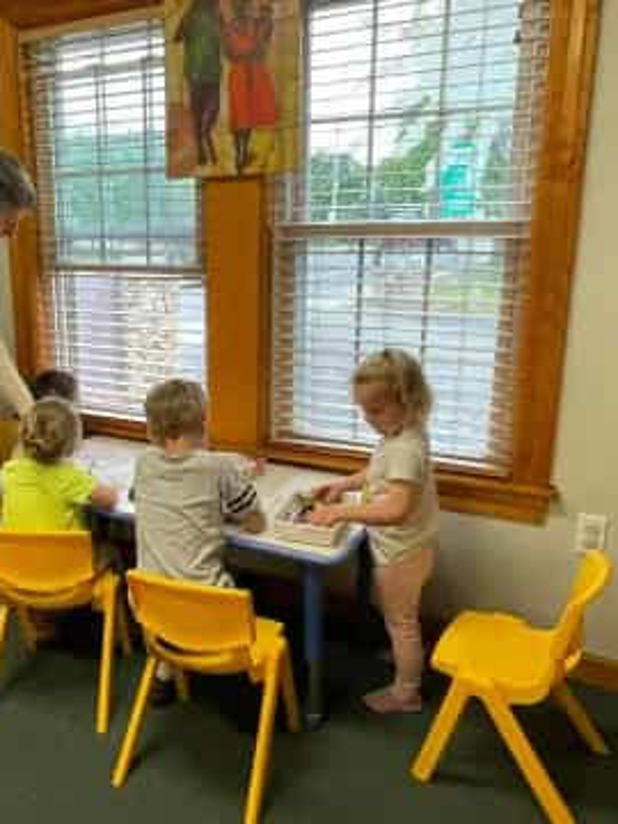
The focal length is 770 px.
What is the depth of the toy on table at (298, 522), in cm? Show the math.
Edges: (283, 499), (335, 546)
Real span ~ 17.6 cm
Apparent span = sqrt((335 - 283)**2 + (546 - 499)**2) = 70 px
Distance from the camera = focal length * real span / apparent span = 770 * 17.6 / 70 = 193.6 cm
